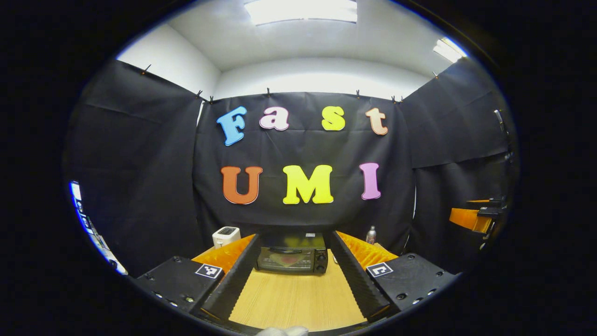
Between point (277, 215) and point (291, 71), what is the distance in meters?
1.695

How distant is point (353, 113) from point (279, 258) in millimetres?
1205

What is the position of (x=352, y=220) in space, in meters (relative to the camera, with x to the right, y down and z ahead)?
(0.383, 0.393, 0.937)

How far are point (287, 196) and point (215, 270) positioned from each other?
3.005ft

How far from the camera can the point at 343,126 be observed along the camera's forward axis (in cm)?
103.9

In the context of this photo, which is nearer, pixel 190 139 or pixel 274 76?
pixel 190 139

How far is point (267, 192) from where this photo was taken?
0.971 metres

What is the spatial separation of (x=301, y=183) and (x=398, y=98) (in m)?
1.364

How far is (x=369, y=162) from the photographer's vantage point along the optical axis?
0.992m

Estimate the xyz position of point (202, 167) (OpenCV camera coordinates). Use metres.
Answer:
(-0.685, -0.025, 0.916)

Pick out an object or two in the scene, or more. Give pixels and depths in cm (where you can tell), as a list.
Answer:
- bottle (371, 234): 72.0 cm
- wooden table (298, 298)

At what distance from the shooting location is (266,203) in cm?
95.7

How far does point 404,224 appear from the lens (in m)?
0.879

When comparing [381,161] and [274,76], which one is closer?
[381,161]

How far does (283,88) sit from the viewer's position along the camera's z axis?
43.77 inches

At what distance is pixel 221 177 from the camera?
3.187 feet

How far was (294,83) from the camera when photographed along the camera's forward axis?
49.86 inches

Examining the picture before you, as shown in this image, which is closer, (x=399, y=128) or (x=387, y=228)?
(x=387, y=228)
